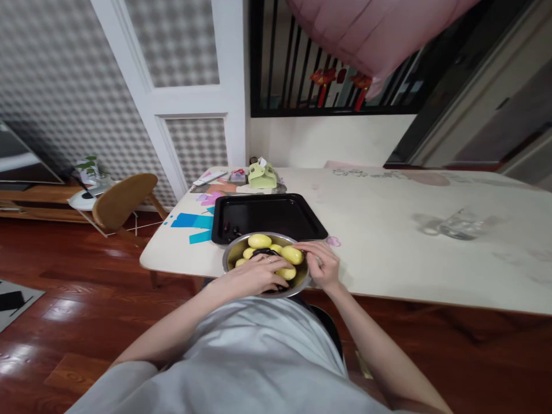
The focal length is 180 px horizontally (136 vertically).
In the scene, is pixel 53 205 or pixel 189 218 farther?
pixel 53 205

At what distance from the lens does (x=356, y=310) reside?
39.0cm

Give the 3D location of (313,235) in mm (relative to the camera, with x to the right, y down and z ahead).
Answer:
(102, 110, 567)

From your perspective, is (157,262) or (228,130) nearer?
(157,262)

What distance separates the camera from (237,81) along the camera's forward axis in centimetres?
83.4

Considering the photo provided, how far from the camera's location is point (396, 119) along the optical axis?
4.485 feet

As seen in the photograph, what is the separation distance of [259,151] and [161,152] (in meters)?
0.73

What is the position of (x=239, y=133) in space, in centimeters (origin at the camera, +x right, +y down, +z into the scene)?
(-21.4, -57.1, 103.3)

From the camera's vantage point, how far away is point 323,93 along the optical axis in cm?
116.8

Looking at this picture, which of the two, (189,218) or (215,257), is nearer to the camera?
(215,257)

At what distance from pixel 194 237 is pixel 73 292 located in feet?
4.12

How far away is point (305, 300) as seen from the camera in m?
0.55

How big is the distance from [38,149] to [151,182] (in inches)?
53.39

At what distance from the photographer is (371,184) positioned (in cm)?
91.7

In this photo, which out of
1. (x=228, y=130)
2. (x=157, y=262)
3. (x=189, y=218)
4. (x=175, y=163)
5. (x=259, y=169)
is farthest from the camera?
(x=175, y=163)

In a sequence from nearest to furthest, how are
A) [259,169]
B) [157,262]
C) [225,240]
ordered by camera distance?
[157,262] → [225,240] → [259,169]

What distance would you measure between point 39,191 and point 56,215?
0.32 metres

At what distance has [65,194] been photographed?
4.061 feet

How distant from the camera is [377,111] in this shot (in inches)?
50.48

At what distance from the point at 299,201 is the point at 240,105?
2.489ft

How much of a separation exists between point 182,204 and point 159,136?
778mm

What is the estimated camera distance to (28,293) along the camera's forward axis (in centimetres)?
84.8

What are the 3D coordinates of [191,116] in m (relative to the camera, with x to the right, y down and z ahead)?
(-0.484, -0.695, 0.961)
